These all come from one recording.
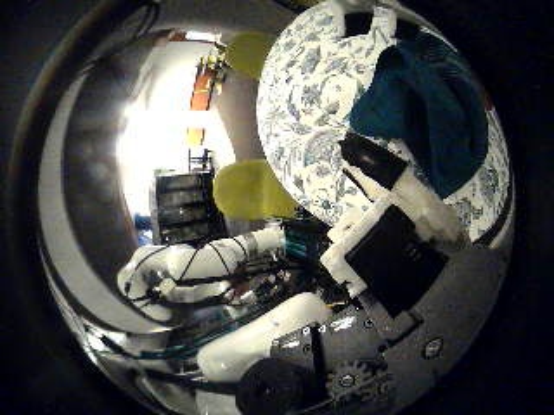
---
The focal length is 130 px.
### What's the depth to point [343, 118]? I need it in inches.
About 9.6 inches.

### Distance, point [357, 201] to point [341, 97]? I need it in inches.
About 9.7 inches.

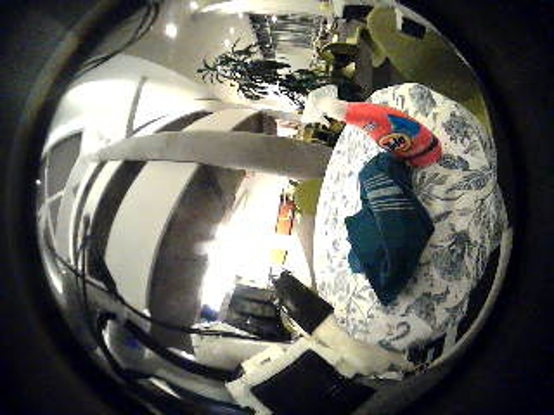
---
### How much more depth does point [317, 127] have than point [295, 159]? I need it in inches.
About 38.0 inches.

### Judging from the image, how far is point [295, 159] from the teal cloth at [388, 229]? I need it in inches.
About 65.0 inches.

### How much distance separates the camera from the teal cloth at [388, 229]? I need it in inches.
About 7.1 inches.

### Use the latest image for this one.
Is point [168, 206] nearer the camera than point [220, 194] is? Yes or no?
Yes.

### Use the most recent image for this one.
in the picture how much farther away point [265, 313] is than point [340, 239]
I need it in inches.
About 103.8 inches.

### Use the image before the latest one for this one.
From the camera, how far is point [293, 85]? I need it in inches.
About 13.0 inches.

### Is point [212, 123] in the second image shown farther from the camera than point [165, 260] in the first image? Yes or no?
Yes.

